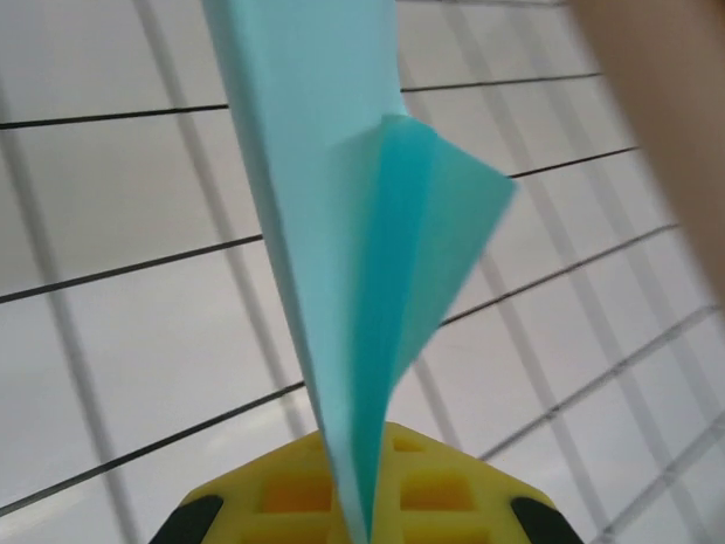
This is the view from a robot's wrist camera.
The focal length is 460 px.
The spot at pixel (x=648, y=381) and the spot at pixel (x=671, y=137) differ in depth, and the closer of them is the spot at pixel (x=648, y=381).
Ranking the spot at pixel (x=177, y=186) and the spot at pixel (x=605, y=497) by depth, the farther comes out as the spot at pixel (x=605, y=497).
The distance from the camera to the spot at pixel (x=561, y=452) is 36.4 centimetres.
As for the spot at pixel (x=175, y=201) and the spot at pixel (x=654, y=208), the farther away is the spot at pixel (x=654, y=208).
The straight-line distance between the spot at pixel (x=605, y=497) and the spot at pixel (x=654, y=208) is 32.9 centimetres.
